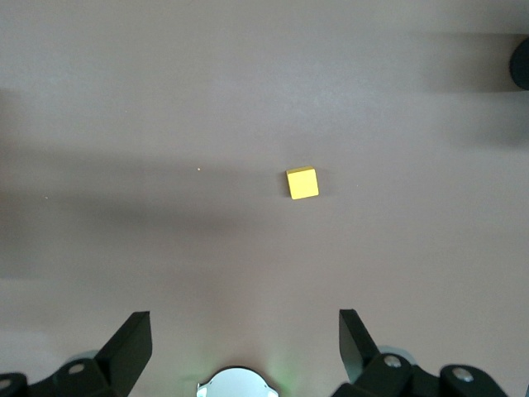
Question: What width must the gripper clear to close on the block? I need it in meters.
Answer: 0.050 meters

